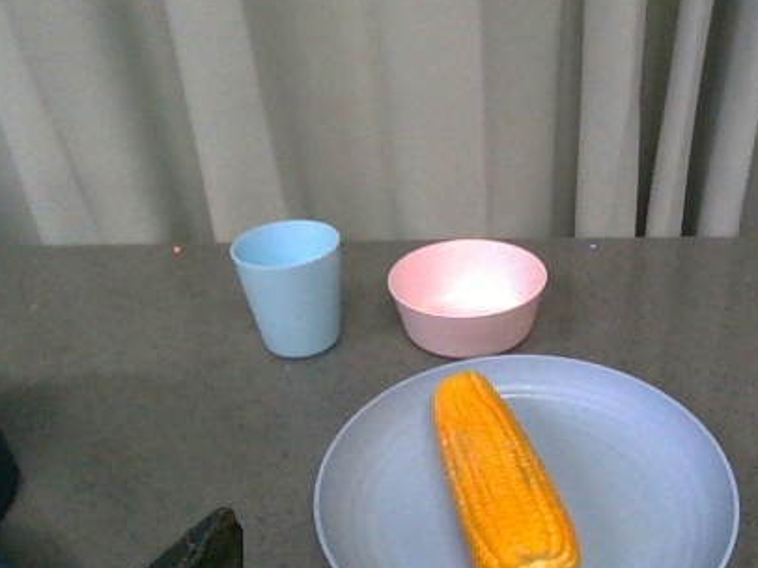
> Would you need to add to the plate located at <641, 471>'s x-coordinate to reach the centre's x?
no
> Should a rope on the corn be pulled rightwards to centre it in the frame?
no
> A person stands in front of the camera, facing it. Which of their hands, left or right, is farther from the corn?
right
